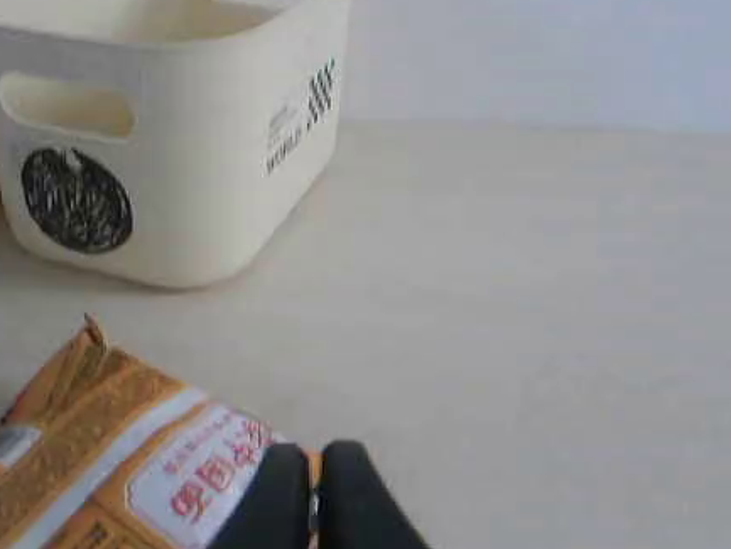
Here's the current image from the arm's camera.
Operator: Range to the spot at pixel <292, 333> (metres)? Roughly is fine.
Robot: 0.45 metres or so.
Operator: For this image, determine the depth of the circle bin located at <159, 95>. [metres] Roughly is fine.
Robot: Roughly 0.39 metres.
Operator: At what distance from the camera does the spot at pixel <270, 80> appear (metres)? Roughly is fine.
Robot: The depth is 0.44 metres.
